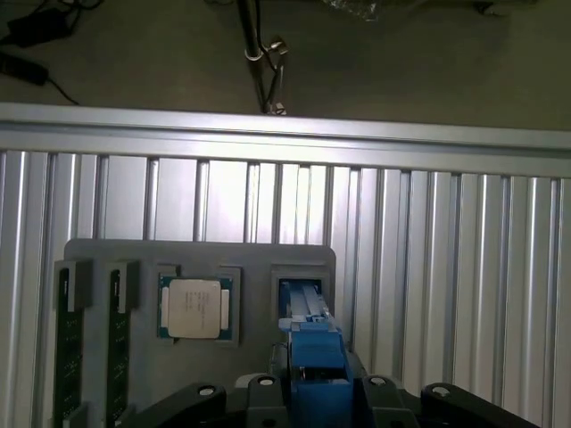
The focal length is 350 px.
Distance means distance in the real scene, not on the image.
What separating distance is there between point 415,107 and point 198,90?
694 mm

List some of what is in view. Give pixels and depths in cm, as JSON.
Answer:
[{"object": "square silver processor chip", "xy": [197, 308], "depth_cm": 24.9}, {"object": "disk", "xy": [312, 342], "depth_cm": 11.1}, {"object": "fixture", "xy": [135, 259], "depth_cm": 26.3}]

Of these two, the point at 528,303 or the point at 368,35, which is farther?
the point at 368,35

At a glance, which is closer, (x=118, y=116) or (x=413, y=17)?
(x=118, y=116)

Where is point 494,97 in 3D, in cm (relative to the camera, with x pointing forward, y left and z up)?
(113.0, -68.3, 39.2)

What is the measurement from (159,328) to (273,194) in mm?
130

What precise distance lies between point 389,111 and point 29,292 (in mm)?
1079

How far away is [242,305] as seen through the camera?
262mm

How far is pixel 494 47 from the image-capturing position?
3.736 ft

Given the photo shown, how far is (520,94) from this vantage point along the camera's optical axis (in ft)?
3.717

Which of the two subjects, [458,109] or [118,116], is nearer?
[118,116]

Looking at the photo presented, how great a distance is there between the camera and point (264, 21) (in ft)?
3.686

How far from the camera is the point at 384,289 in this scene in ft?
0.898

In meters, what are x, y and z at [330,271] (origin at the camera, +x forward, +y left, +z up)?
(0.266, -0.035, -0.040)

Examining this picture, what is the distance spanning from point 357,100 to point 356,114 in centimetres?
4.7

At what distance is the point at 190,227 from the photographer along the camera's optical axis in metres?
0.272

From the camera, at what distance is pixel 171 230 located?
272 mm

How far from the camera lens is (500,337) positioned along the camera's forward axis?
27.4 centimetres
